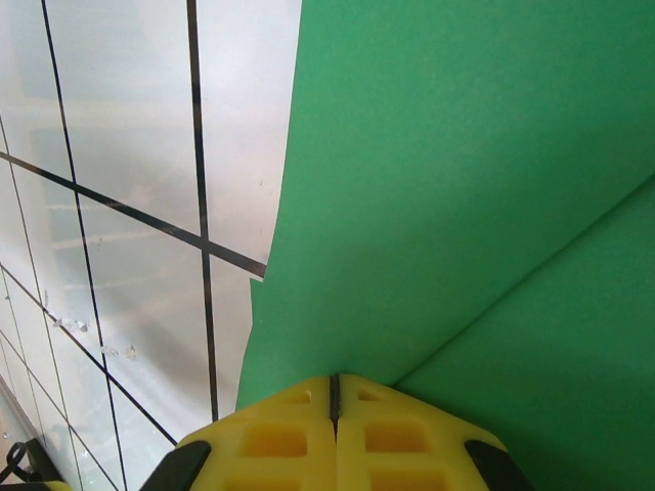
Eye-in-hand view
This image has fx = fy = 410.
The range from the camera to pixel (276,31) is 8.2 cm.
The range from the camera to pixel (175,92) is 11.1 cm.
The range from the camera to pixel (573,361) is 5.9 cm.
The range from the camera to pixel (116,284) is 17.4 cm.
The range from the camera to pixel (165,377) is 16.4 cm.
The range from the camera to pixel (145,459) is 20.6 cm.
